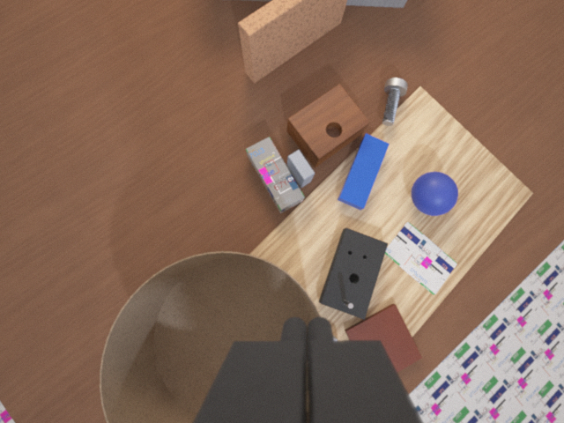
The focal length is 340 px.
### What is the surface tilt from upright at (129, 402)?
1 deg

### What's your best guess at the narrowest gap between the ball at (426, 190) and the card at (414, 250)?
2.1cm

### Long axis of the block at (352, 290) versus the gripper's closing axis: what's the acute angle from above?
70 deg

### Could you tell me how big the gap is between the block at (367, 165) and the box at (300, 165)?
4.2cm

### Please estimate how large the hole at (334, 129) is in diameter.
2.1cm

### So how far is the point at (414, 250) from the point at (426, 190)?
8.6cm

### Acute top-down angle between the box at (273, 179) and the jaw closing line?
60 deg

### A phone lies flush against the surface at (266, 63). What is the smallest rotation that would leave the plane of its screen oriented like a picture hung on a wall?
0 deg

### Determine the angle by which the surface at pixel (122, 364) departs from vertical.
1 deg

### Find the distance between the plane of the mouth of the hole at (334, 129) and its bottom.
1.5cm

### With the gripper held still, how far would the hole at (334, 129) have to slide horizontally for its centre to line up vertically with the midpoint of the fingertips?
19.6cm

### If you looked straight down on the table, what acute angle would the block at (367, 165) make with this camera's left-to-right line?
66 deg

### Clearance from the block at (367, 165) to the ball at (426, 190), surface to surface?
4.7cm

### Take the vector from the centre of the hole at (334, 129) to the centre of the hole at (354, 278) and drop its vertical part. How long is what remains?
18.3cm

